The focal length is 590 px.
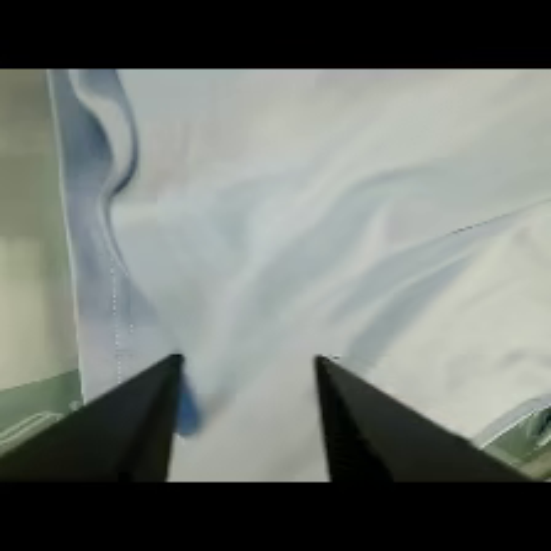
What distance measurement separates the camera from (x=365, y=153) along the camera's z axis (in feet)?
0.793

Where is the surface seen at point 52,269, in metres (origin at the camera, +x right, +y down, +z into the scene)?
(-0.064, -0.005, 0.187)

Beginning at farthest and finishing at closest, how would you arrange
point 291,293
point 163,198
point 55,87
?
1. point 291,293
2. point 163,198
3. point 55,87

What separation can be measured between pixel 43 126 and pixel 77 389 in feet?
0.314

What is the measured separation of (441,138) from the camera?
265 millimetres

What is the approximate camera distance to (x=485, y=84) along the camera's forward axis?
10.41 inches

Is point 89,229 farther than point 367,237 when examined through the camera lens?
No

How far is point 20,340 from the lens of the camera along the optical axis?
0.629 ft

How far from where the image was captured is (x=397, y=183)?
0.860 feet

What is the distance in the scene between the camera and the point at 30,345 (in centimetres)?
19.5

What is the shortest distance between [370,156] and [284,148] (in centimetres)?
4.6

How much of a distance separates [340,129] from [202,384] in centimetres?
11.9

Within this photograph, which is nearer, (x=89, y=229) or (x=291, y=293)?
(x=89, y=229)

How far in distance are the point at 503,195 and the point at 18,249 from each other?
0.248 m

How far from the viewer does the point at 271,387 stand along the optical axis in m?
0.279

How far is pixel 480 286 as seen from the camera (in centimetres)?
34.8

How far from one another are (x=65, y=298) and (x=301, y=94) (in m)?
0.108

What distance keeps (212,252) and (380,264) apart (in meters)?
0.097

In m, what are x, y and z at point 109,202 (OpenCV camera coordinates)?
(-0.047, -0.026, 0.187)

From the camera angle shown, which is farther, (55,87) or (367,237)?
(367,237)

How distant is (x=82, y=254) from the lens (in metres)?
0.190

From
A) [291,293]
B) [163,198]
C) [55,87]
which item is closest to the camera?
[55,87]

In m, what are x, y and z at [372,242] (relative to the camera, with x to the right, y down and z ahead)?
(0.053, -0.020, 0.271)
